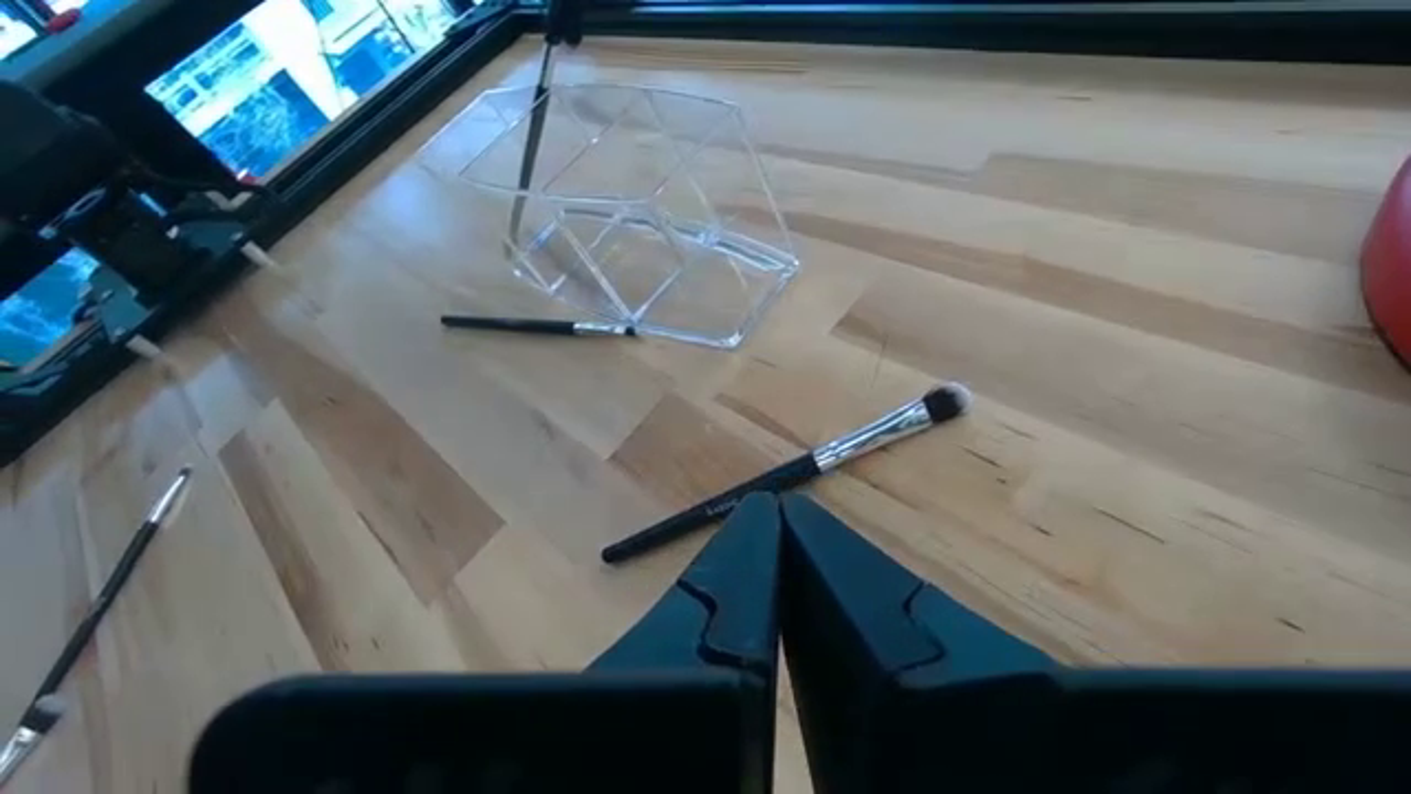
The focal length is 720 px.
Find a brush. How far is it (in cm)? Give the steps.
Position in the image: (942, 404)
Endpoints: (602, 552), (968, 392)
Apparent span = sqrt((968 - 602)^2 + (552 - 392)^2) = 399 px
Actual span ≈ 13.6 cm
Depth = focal length * actual span / apparent span = 720 * 13.6 / 399 = 24.5 cm
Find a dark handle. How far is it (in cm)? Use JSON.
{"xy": [796, 473], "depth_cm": 24.1}
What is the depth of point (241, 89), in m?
2.155
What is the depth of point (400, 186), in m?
0.553
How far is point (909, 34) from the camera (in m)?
0.379
